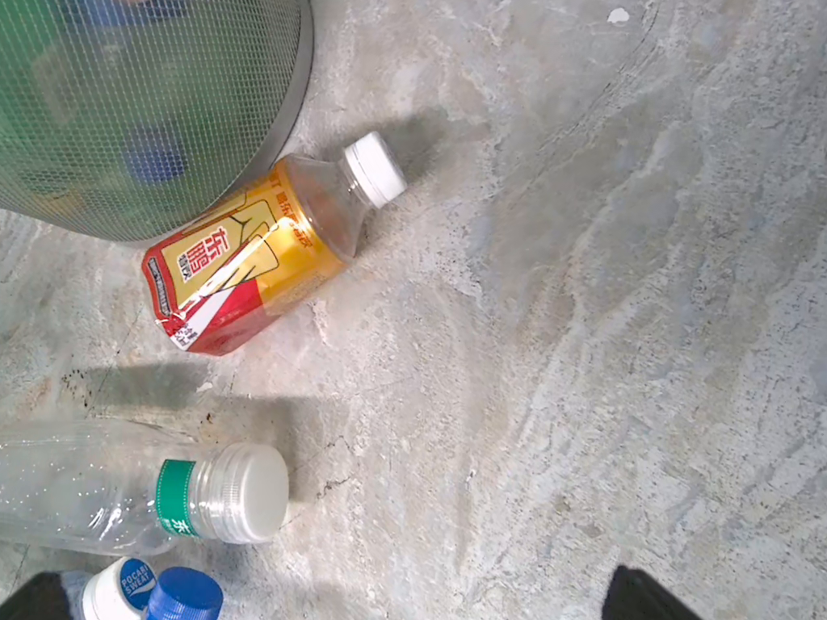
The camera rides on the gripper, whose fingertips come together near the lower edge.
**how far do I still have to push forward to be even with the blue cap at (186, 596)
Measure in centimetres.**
9.9 cm

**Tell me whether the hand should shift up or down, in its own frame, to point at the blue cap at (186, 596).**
Down

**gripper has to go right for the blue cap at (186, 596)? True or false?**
False

